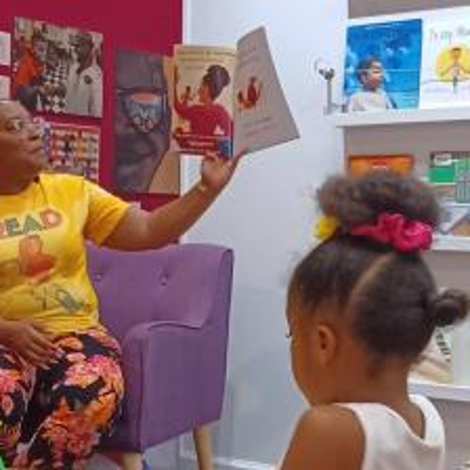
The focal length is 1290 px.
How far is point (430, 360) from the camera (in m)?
4.04
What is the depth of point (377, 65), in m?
4.00
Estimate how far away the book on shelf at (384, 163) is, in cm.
408.2
